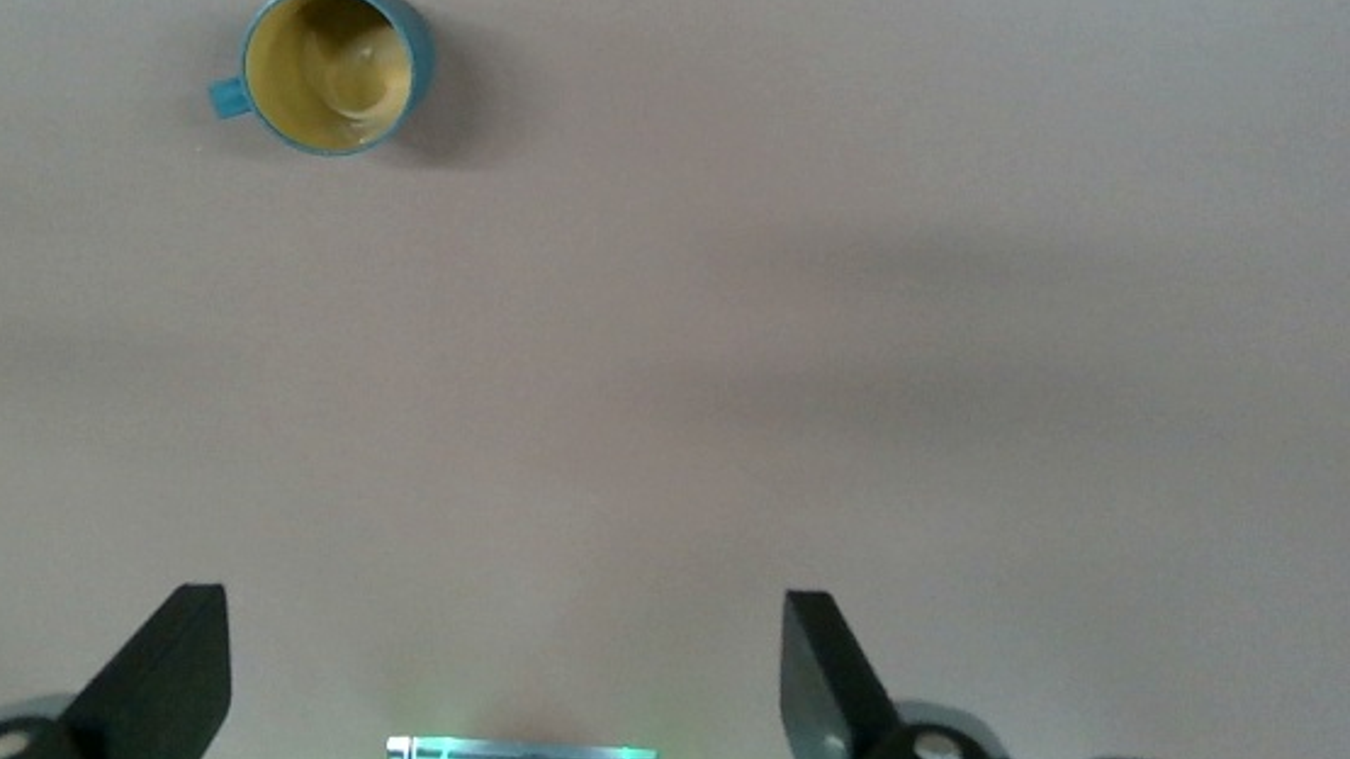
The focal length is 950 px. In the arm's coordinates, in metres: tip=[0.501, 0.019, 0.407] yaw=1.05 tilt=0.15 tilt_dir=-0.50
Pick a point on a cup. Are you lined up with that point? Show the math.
Cup: pixel (336, 57)
Where the gripper would land: (549, 186)
Error right in the picture ≈ -0.120 m
Error up in the picture ≈ 0.077 m
Picture right, in the arm's axes = (cos(yaw), sin(yaw)) = (cos(1.05), sin(1.05)) = (0.498, 0.867)
Picture up, in the arm's axes = (-sin(yaw), cos(yaw)) = (-0.867, 0.498)
Move = error right × picture right + error up × picture up = -0.120 × (0.498, 0.867) + 0.077 × (-0.867, 0.498) = (-0.127, -0.066) m
Target = tip + move = (0.501, 0.019) + (-0.127, -0.066) = (0.374, -0.047) m
Distance to move = √((-0.127)² + (-0.066)²) = 0.143 m
Lined up (within 0.02 m)? 0.143 ≥ 0.02, so no
